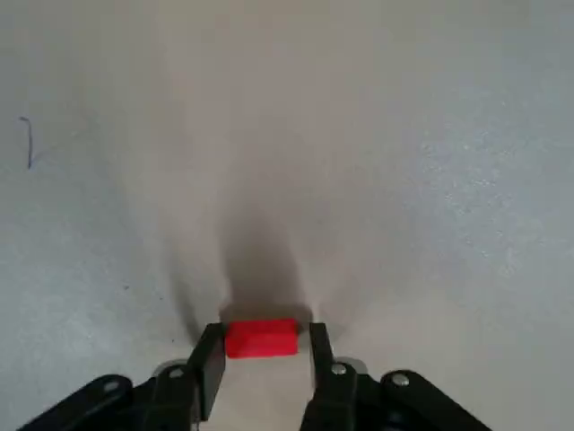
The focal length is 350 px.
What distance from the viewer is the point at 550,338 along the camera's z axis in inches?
6.53

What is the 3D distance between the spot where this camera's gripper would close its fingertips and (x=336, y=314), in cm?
3.3

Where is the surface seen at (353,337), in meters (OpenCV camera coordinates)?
(0.031, 0.057, 0.163)

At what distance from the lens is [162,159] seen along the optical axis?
14.3cm

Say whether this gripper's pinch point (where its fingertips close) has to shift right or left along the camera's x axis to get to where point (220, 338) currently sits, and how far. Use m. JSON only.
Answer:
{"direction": "left", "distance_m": 0.019}

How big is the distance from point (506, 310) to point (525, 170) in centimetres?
6.6

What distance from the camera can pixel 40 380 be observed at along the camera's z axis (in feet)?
0.538

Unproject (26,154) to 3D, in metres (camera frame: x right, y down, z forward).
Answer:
(-0.107, -0.026, 0.141)

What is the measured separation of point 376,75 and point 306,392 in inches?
5.82

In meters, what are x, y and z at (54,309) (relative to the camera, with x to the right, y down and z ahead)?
(-0.106, 0.042, 0.156)

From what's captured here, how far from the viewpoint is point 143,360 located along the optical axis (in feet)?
0.535

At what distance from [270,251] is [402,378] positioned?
7.4cm

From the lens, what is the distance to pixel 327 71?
13.7 cm

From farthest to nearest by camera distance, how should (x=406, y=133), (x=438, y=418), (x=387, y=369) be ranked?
1. (x=387, y=369)
2. (x=406, y=133)
3. (x=438, y=418)

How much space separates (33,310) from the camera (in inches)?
6.15

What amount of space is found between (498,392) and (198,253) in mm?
162

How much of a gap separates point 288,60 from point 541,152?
0.112 meters

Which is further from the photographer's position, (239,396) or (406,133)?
(239,396)

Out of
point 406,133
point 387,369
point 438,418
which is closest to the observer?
point 438,418

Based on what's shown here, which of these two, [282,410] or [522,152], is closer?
[522,152]

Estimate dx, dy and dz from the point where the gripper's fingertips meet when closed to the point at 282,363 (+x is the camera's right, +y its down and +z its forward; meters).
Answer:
(0.006, 0.015, 0.009)

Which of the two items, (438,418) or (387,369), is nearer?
(438,418)

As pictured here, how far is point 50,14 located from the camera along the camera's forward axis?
0.130 m

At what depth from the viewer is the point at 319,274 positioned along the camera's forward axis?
15.6cm

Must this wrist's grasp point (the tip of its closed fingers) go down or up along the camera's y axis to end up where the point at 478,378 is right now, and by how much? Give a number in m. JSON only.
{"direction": "down", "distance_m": 0.025}

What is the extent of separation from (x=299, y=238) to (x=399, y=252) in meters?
0.046

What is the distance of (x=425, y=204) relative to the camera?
0.150 metres
